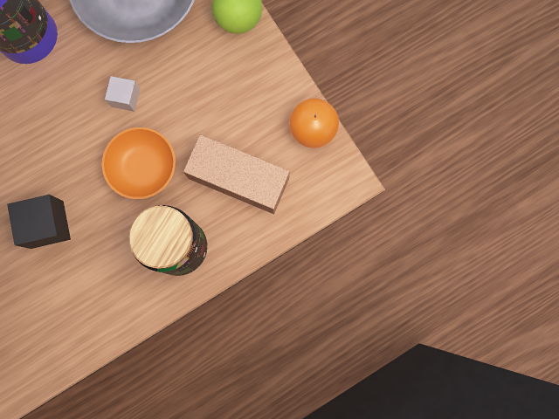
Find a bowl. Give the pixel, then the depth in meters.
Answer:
[138, 162], 0.905 meters

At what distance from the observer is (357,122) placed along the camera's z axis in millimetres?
1549

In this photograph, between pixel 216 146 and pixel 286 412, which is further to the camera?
pixel 286 412

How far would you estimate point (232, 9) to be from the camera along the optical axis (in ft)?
2.87

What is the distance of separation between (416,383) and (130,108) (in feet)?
2.21

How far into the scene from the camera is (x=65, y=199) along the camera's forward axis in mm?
902

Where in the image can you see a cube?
(122, 93)

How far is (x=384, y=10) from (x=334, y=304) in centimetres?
73.0

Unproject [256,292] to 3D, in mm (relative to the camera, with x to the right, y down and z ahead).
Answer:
(-54, 193, 1492)

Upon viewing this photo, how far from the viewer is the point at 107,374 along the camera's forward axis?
4.813 feet

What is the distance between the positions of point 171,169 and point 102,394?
2.588ft

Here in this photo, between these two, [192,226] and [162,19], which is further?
[162,19]

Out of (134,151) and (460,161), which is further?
(460,161)

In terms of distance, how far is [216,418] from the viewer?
1.45 m

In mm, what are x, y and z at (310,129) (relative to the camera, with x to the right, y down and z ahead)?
(41, -106, 854)

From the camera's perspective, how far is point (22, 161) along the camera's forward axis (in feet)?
2.99

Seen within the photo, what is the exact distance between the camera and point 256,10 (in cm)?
88.8

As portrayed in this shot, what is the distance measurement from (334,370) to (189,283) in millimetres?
685

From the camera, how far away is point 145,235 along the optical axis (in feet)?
2.46
